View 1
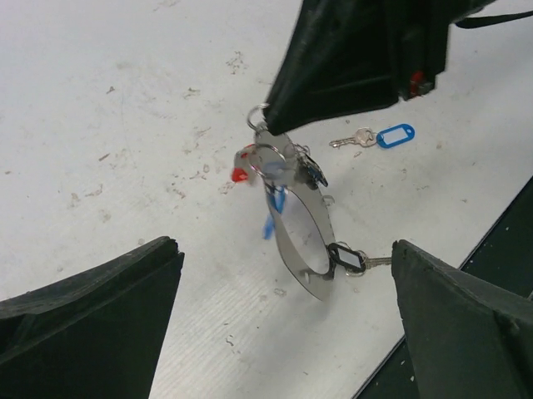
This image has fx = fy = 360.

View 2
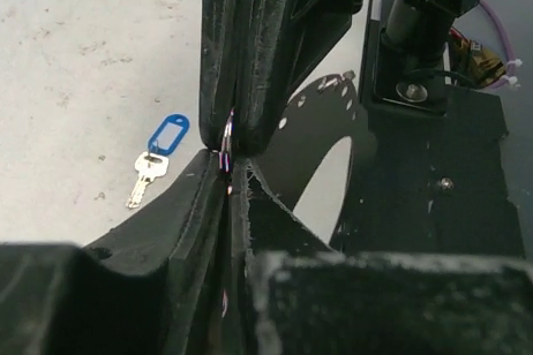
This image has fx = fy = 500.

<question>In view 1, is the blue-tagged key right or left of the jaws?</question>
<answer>Right</answer>
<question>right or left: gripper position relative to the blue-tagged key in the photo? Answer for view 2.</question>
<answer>Right</answer>
